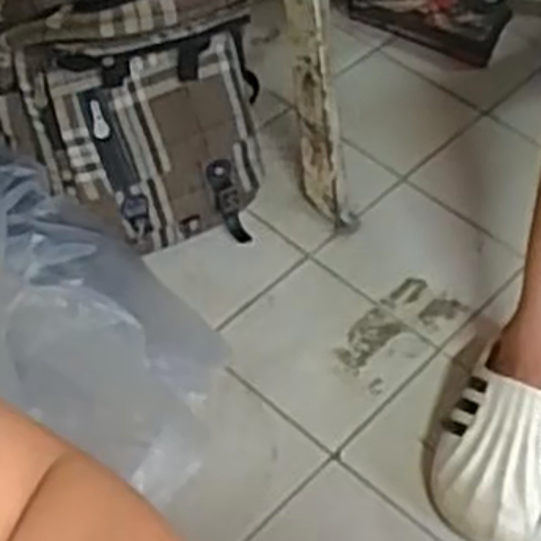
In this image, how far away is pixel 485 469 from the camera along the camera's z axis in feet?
3.589

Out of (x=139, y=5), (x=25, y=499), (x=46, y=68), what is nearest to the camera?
(x=25, y=499)

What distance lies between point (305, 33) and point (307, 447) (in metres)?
0.440

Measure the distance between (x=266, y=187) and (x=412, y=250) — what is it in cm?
19.3

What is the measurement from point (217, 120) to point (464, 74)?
46.8cm

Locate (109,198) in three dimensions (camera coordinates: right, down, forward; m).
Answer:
(-0.176, -0.078, 1.183)

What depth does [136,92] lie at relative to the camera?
3.846 ft

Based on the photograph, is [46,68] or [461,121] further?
[461,121]

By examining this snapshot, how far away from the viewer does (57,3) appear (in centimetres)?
103.2

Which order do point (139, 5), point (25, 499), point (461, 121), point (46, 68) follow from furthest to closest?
point (461, 121)
point (46, 68)
point (139, 5)
point (25, 499)

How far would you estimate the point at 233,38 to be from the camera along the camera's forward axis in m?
1.225

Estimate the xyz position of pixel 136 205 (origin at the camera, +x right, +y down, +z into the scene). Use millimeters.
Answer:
(-149, -72, 1201)

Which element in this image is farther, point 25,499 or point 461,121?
point 461,121

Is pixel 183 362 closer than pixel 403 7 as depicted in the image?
Yes

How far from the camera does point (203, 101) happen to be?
1.211 meters

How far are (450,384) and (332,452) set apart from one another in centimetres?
16.5

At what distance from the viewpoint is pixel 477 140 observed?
4.814ft

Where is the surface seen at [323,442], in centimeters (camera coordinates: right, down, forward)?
(5.4, 17.9, 115.8)

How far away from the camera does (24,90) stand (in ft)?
3.692

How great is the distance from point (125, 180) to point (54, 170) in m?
0.081

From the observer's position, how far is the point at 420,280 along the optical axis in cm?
130.9

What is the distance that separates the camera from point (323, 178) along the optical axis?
1306 millimetres

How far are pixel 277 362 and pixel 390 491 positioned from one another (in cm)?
18.0
